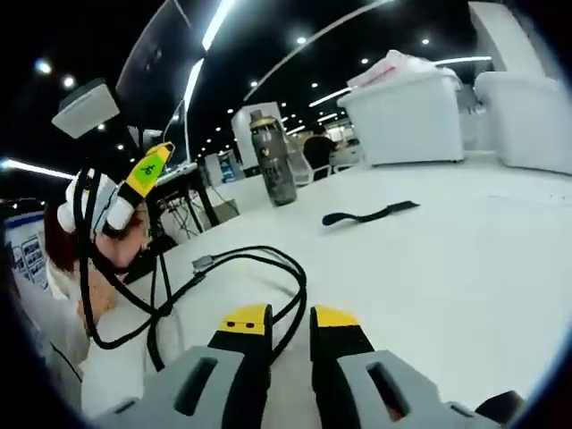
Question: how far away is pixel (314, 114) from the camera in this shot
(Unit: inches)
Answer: The z-distance from the camera to pixel (314, 114) is 190.9 in.

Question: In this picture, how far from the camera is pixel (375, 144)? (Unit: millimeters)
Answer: The distance from the camera to pixel (375, 144) is 563 mm.

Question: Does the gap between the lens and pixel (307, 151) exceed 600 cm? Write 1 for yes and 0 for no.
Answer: 0

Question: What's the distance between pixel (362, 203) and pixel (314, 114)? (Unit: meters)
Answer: Measured point to point, pixel (362, 203) and pixel (314, 114) are 5.372 m apart.

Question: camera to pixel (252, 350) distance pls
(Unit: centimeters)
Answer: Pixel (252, 350) lies at roughly 6.0 cm from the camera.

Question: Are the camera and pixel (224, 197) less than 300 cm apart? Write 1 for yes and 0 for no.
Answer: 1

